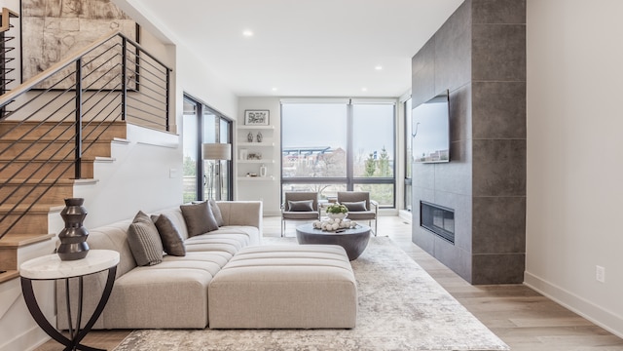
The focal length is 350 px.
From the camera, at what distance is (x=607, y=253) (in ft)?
8.48

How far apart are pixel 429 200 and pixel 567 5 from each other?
8.45 ft

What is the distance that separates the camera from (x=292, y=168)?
8.63 meters

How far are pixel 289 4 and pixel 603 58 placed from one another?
2.81m

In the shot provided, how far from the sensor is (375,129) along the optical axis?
8.62m

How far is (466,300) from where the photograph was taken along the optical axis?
310 centimetres

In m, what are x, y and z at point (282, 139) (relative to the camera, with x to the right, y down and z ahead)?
(-0.71, -0.87, 8.61)

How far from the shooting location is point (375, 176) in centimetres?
858

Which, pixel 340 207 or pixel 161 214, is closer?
pixel 161 214

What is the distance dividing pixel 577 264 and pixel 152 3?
185 inches

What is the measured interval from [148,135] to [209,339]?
241 centimetres

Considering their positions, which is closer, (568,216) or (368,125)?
(568,216)

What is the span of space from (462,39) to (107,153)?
3710 mm

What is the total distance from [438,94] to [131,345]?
4037 millimetres

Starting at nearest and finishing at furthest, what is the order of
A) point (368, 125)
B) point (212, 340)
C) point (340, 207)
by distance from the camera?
1. point (212, 340)
2. point (340, 207)
3. point (368, 125)

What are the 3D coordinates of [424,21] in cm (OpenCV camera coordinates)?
(134, -181, 413)

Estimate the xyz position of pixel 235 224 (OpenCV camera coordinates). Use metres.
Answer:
(-1.04, 0.67, 4.77)

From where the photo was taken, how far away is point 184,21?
163 inches

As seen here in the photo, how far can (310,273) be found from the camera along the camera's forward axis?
8.30 ft

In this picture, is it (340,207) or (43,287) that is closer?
(43,287)

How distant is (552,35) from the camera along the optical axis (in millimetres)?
3143

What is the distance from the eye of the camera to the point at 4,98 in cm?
220

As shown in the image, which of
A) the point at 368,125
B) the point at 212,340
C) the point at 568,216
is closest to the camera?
the point at 212,340
